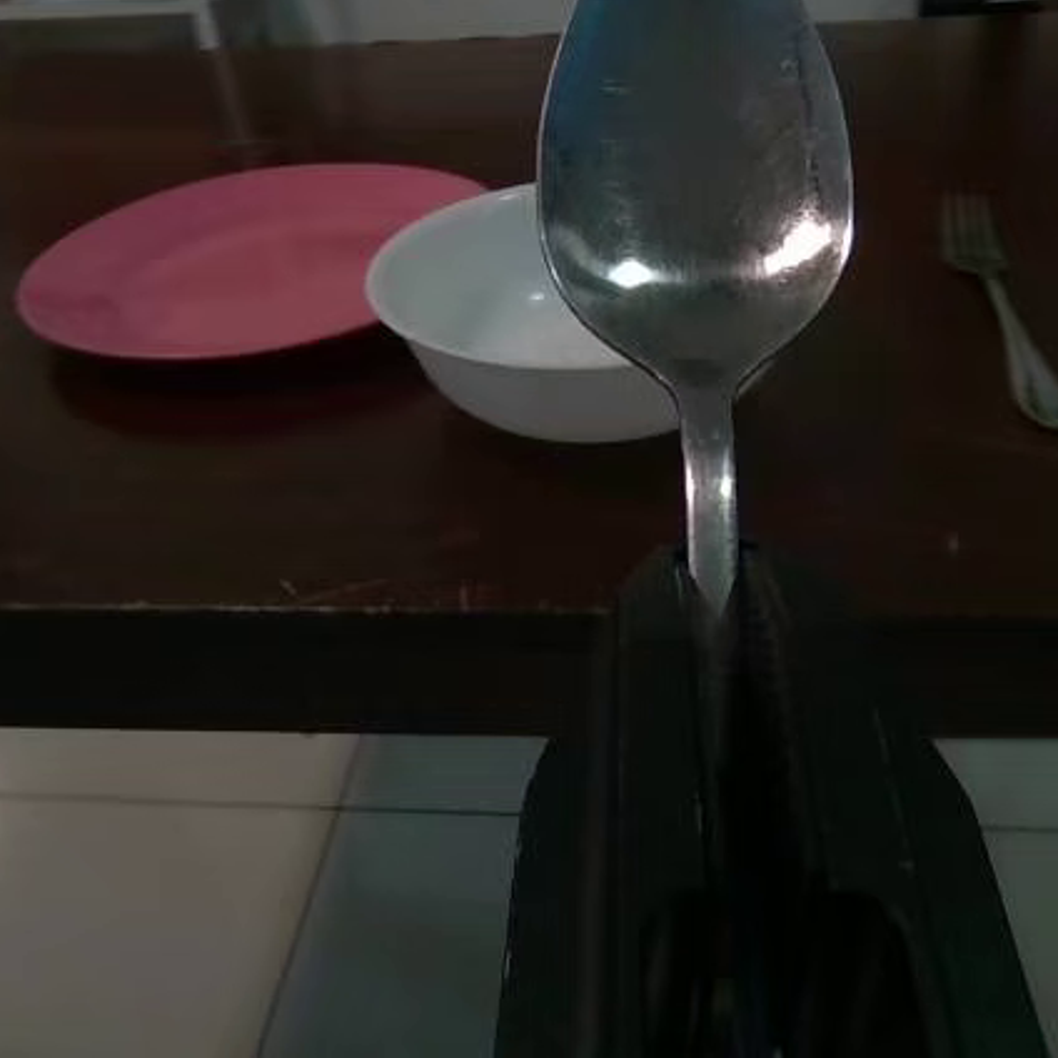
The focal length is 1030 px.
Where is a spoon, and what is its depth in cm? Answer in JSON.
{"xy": [697, 160], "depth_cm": 13.0}
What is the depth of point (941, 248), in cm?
45.3
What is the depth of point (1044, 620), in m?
0.266
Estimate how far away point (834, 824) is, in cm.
6.8
